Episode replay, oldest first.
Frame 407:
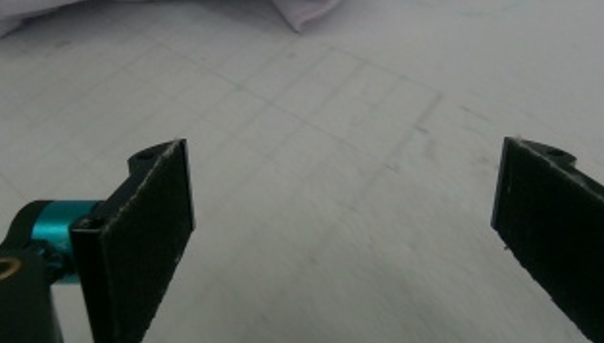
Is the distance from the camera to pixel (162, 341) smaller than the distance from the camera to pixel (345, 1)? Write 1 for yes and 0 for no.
1
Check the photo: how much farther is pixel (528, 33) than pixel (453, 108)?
The gap is 0.028m.
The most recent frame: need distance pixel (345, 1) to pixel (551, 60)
I get 0.109m.
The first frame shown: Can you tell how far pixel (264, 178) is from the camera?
It's roughly 0.160m from the lens.
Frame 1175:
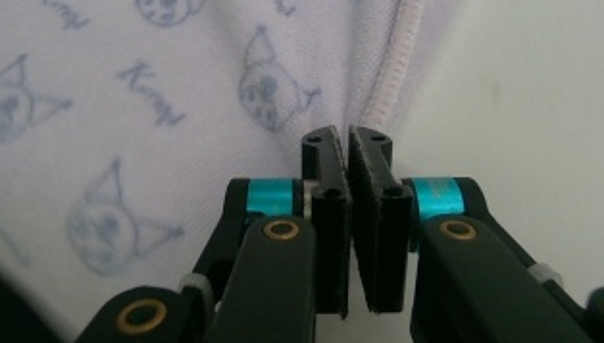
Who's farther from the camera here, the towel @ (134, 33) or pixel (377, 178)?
That would be the towel @ (134, 33).
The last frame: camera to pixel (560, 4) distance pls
About 0.133m.
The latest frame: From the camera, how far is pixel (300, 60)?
0.117m, roughly.
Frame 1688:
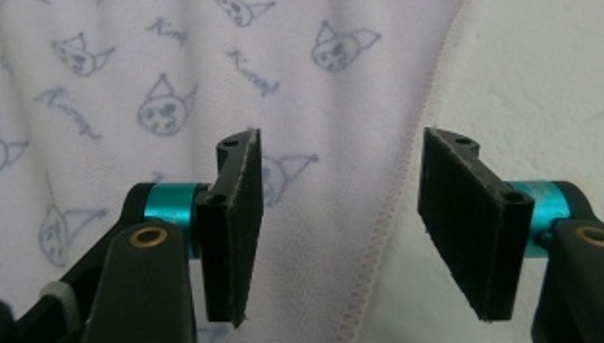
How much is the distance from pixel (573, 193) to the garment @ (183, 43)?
It's about 0.151m.
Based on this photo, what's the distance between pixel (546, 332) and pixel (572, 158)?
It's about 0.084m.
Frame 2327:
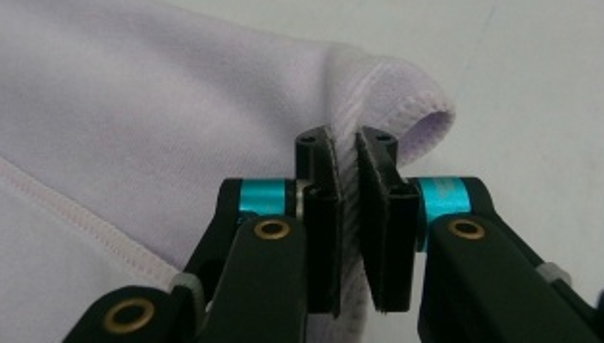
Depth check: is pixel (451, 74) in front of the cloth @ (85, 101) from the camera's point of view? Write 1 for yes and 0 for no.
0
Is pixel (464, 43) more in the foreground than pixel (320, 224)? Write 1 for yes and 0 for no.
0
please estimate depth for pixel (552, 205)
The depth is 0.166m.
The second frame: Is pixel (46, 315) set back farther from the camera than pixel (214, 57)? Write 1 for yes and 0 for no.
0
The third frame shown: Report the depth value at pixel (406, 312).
Roughly 0.116m from the viewpoint.
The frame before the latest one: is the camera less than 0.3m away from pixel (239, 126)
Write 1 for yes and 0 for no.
1
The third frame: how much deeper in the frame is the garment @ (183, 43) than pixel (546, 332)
Looks like 0.104m.
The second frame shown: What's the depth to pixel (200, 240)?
Maybe 0.100m.
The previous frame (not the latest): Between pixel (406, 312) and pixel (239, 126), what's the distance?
About 0.083m apart.
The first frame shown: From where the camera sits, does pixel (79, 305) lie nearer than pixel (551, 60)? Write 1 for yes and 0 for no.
1
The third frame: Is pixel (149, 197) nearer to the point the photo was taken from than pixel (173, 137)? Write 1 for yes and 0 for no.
1
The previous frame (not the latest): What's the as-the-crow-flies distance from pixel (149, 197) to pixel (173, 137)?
Just about 0.074m.
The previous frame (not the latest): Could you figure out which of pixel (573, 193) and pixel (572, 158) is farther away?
Farther: pixel (572, 158)
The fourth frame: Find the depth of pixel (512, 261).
Roughly 0.063m from the viewpoint.
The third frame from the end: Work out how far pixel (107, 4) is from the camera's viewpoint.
It's about 0.137m away.
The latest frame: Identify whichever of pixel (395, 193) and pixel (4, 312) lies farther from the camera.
It's pixel (4, 312).
